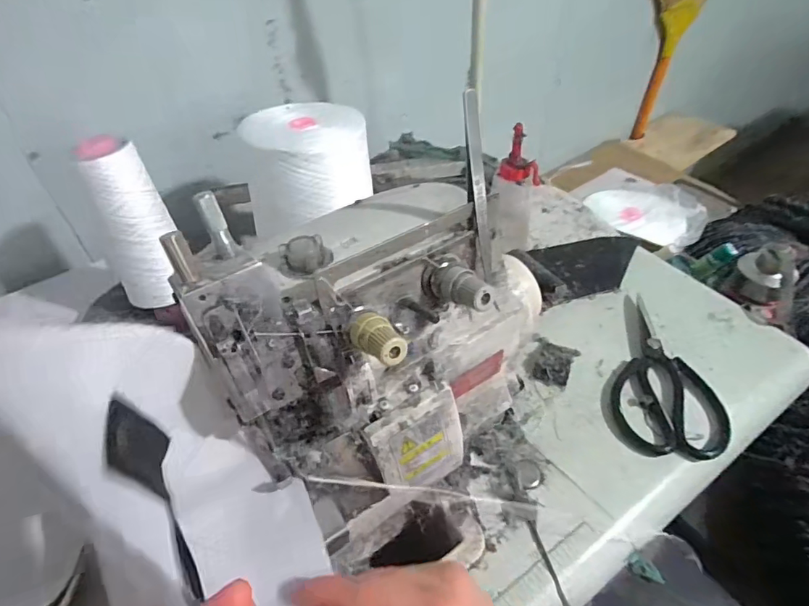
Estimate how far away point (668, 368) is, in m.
0.476
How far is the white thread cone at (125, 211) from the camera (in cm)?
46.8
